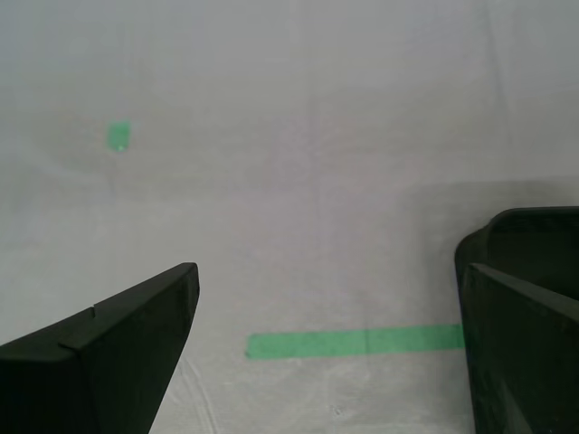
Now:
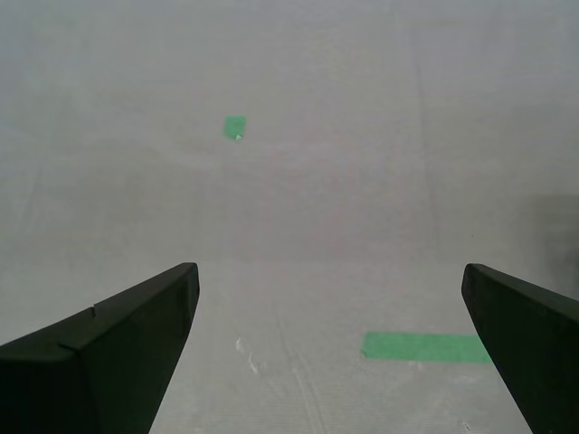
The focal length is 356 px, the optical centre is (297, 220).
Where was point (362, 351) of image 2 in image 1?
[246, 353]
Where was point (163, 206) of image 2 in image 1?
[52, 227]
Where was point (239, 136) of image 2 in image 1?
[122, 148]
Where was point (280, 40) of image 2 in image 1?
[163, 28]
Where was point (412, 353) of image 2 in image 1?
[292, 352]
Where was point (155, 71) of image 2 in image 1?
[29, 75]
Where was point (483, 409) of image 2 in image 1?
[353, 394]
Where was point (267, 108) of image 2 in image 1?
[151, 112]
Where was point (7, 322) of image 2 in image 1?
out of view
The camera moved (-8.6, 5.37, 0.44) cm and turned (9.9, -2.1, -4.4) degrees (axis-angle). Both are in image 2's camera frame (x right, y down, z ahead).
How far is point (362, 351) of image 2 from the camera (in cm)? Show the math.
Same point in image 1: (246, 353)
Lens distortion: small
Without the rotation = (246, 353) rotated by (-9.9, 2.1, 4.4) degrees = (242, 423)
Disparity in x = 242 - 362 = -120 px
Pixels from centre = 242 - 297 = -55 px
Depth = (focal length * move right - pixels from centre * move ahead) / disparity = (356 * (-8.6) - (-55) * 0.44) / (-120) = (-3061.6 - (-24.2)) / (-120) = -3037.4 / (-120) = 25.3 cm
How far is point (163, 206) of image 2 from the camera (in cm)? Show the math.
Same point in image 1: (52, 227)
Lens distortion: small
Without the rotation = (52, 227) rotated by (-9.9, 2.1, 4.4) degrees = (65, 270)
Disparity in x = 65 - 163 = -98 px
Pixels from centre = 65 - 297 = -232 px
Depth = (focal length * move right - pixels from centre * move ahead) / disparity = (356 * (-8.6) - (-232) * 0.44) / (-98) = (-3061.6 - (-102.08)) / (-98) = -2959.52 / (-98) = 30.2 cm
